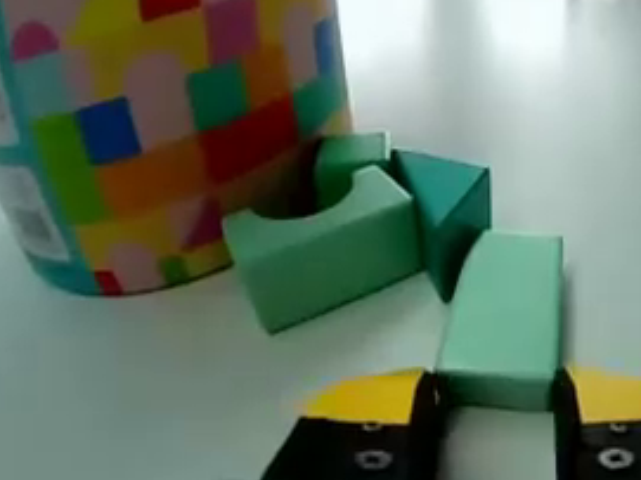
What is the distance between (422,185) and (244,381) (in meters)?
0.09

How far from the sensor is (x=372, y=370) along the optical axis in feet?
0.47

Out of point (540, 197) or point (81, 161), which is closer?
point (81, 161)

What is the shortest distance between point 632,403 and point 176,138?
0.15m

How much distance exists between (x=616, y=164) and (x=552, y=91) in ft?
0.33

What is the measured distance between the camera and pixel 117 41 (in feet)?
0.45

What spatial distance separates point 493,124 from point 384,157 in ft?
0.36

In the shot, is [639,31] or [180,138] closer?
[180,138]

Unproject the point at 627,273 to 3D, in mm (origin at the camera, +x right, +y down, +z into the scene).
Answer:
(103, 14, 146)

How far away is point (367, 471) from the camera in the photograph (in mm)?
80

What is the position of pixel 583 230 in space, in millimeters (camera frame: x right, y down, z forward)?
(98, -2, 170)

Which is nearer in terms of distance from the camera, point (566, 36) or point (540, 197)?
point (540, 197)

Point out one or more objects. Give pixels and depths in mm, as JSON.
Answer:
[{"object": "darker wedge", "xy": [452, 204], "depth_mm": 149}, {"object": "flat rectangular block", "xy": [504, 315], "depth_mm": 128}, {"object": "notched block", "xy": [320, 249], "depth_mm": 152}]

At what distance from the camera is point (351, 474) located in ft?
0.26

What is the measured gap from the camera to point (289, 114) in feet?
0.60

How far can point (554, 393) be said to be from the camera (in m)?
0.11

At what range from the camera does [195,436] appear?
0.444 ft

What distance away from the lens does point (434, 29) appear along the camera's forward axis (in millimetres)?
447
